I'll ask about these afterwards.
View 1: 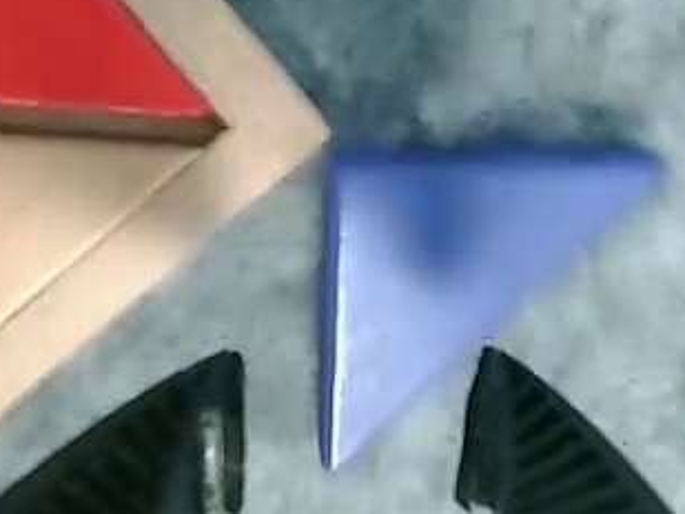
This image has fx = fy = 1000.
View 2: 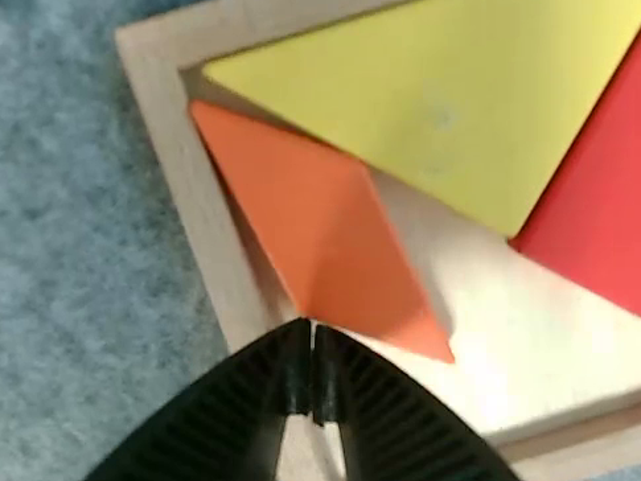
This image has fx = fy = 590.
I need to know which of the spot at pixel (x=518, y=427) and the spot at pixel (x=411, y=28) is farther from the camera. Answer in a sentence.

For the spot at pixel (x=518, y=427) versus the spot at pixel (x=411, y=28), the deeper object is the spot at pixel (x=518, y=427).

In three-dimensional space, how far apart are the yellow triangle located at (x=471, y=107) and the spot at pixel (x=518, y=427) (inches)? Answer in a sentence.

A string stretched from the yellow triangle located at (x=471, y=107) to the spot at pixel (x=518, y=427) would measure 2.9 inches.

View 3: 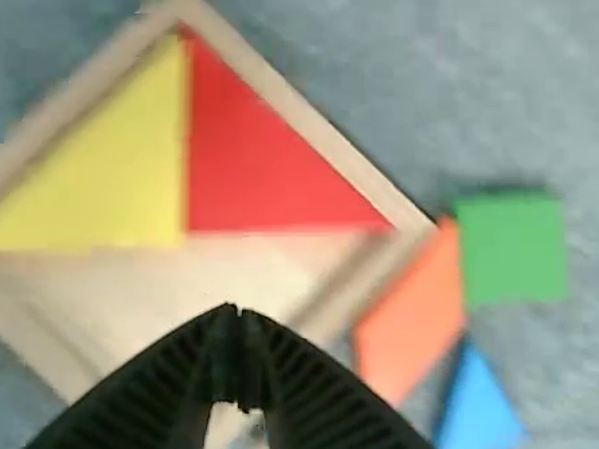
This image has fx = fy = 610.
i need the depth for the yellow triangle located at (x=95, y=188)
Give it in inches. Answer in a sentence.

The depth of the yellow triangle located at (x=95, y=188) is 7.5 inches.

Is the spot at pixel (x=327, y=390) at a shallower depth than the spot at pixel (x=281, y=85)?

yes

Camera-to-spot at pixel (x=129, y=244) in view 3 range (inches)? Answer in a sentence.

The distance from the camera to the spot at pixel (x=129, y=244) in view 3 is 7.5 inches.

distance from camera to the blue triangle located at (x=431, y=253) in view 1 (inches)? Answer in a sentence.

The depth of the blue triangle located at (x=431, y=253) in view 1 is 5.6 inches.

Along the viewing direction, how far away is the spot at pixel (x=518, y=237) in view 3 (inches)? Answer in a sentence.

The depth of the spot at pixel (x=518, y=237) in view 3 is 7.9 inches.

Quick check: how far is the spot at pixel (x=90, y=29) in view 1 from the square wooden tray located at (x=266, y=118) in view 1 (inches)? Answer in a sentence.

The vector from the spot at pixel (x=90, y=29) in view 1 to the square wooden tray located at (x=266, y=118) in view 1 has a length of 1.0 inches.

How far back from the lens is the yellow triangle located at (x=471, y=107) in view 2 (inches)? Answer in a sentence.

The estimated depth of the yellow triangle located at (x=471, y=107) in view 2 from the camera is 4.4 inches.

